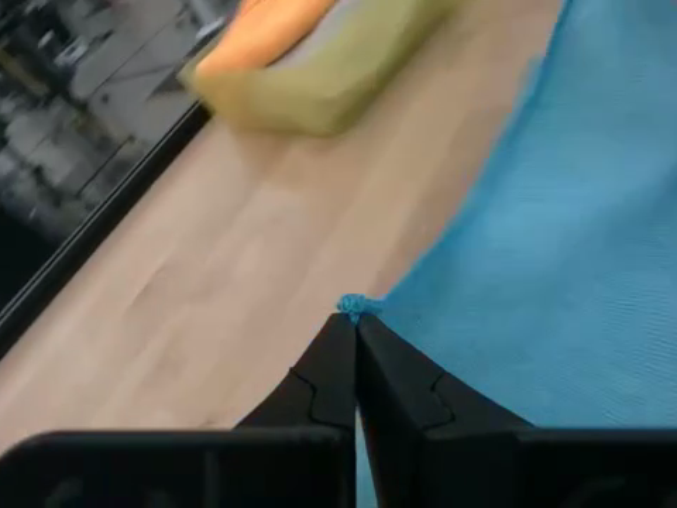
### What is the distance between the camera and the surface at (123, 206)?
0.44 m

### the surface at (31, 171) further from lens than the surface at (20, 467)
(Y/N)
Y

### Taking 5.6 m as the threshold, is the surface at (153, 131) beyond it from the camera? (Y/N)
N

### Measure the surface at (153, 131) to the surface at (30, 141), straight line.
0.79 m

